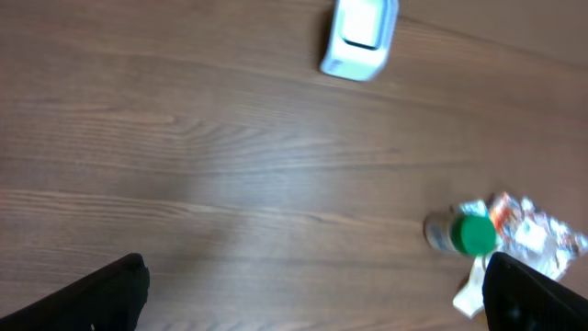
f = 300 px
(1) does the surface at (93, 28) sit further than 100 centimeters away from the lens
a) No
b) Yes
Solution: a) No
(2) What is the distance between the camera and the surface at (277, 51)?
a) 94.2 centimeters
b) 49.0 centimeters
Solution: b) 49.0 centimeters
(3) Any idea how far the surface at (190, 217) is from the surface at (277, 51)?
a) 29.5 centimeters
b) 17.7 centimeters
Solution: a) 29.5 centimeters
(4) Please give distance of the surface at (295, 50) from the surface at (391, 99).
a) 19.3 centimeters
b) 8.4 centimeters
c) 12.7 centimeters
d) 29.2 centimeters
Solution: a) 19.3 centimeters
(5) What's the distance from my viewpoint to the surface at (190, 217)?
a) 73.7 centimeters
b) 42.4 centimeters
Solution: b) 42.4 centimeters
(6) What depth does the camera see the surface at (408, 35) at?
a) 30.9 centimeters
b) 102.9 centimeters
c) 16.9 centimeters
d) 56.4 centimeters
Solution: d) 56.4 centimeters
